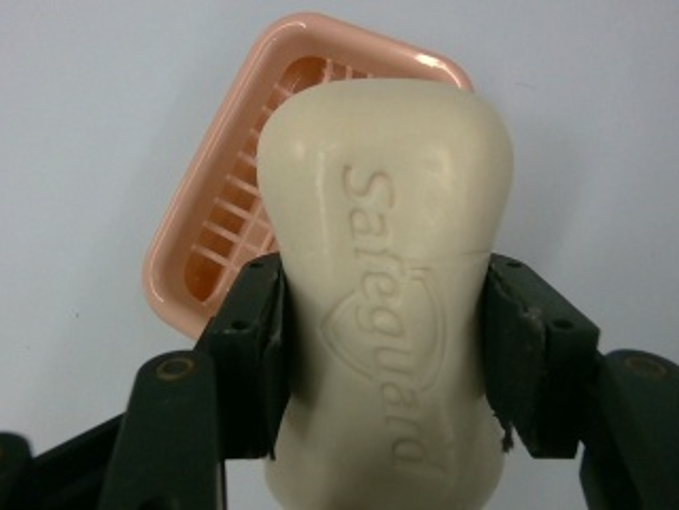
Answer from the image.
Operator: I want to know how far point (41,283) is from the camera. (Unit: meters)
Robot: approximately 0.217 meters
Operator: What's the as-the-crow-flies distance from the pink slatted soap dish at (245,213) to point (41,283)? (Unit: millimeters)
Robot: approximately 116 millimeters
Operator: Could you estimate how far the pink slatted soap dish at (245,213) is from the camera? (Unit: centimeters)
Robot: approximately 17.5 centimeters
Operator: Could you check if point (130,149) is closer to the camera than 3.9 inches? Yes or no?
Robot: no
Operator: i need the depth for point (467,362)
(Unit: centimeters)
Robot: approximately 8.5 centimeters
